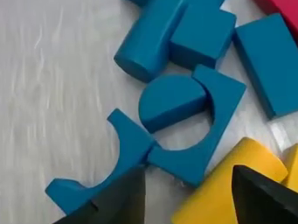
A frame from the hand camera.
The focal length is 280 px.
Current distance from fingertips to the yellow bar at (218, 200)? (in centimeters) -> about 4.0 centimeters
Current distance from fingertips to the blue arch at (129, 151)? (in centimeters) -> about 4.9 centimeters
